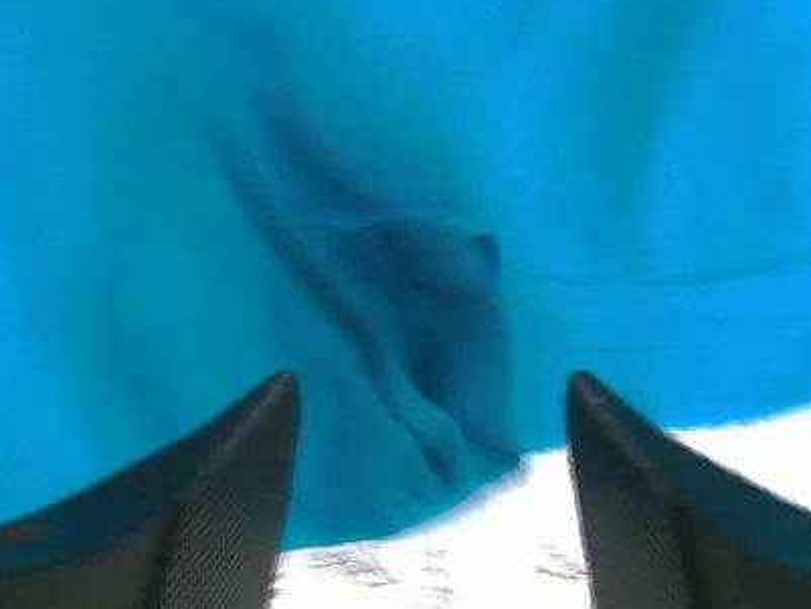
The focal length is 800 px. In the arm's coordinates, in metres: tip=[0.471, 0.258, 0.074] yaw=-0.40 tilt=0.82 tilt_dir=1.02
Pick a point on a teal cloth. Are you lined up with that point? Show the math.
Teal cloth: at (425, 104)
Where the gripper would land if lowered vertically: (403, 354)
Offset right in the image ≈ 0.005 m
Offset up in the image ≈ 0.060 m
Image right, in the arm's axes = (cos(yaw), sin(yaw)) = (cos(-0.40), sin(-0.40)) = (0.921, -0.389)
Image up, in the arm's axes = (-sin(yaw), cos(yaw)) = (0.389, 0.921)
Move = offset right · image right + offset up · image up = 0.005 · (0.921, -0.389) + 0.060 · (0.389, 0.921) = (0.028, 0.053) m
New position = tip + move = (0.471, 0.258) + (0.028, 0.053) = (0.499, 0.311) m
Length of the move = √(0.028² + 0.053²) = 0.060 m
Lined up (within 0.02 m)? 0.060 ≥ 0.02, so no
